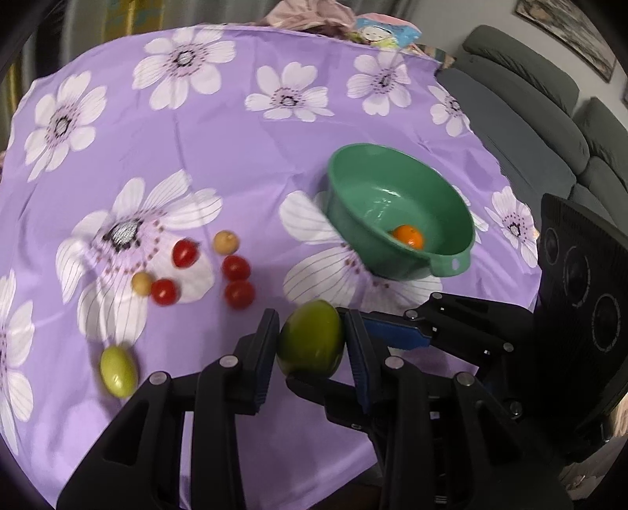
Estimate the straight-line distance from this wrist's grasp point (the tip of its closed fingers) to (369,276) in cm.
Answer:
11.3

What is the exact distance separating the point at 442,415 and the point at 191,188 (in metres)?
0.339

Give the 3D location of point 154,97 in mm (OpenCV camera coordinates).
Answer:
(-352, -349, 351)

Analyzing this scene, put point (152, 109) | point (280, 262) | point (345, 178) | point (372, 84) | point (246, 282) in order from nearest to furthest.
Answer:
point (246, 282) < point (280, 262) < point (345, 178) < point (152, 109) < point (372, 84)

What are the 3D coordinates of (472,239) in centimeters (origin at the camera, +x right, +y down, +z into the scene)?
(18.6, -2.0, 24.0)

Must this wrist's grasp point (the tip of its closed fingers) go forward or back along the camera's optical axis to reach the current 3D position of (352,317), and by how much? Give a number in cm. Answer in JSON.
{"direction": "back", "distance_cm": 1.9}

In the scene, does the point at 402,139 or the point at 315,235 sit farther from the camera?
the point at 402,139

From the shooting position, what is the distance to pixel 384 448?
0.207 ft

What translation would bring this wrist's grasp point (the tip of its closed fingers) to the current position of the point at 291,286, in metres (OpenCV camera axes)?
(-0.024, -0.004, 0.114)

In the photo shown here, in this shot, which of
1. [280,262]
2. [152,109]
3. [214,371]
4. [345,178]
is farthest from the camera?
[152,109]

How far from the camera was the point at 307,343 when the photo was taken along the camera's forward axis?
10.3 cm

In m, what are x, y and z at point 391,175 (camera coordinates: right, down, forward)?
(0.121, -0.128, 0.352)

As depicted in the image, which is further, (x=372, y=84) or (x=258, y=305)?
(x=372, y=84)

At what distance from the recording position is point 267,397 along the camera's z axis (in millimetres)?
176

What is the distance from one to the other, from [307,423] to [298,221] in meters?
0.210

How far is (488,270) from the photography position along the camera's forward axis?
1.140 ft

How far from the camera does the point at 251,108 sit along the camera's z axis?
471 mm

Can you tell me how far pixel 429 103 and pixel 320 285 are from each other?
75.0 cm

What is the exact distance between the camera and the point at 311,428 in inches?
6.47

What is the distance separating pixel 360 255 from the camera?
24.9 cm

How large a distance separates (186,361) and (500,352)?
231 mm

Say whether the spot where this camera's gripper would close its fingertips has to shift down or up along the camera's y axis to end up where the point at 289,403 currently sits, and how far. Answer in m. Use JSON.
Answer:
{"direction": "down", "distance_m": 0.089}

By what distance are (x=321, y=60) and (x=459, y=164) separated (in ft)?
1.635

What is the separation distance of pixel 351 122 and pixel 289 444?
64.4cm

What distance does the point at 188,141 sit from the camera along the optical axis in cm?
35.3

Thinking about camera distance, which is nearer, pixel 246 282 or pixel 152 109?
pixel 246 282

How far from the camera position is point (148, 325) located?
0.183 m
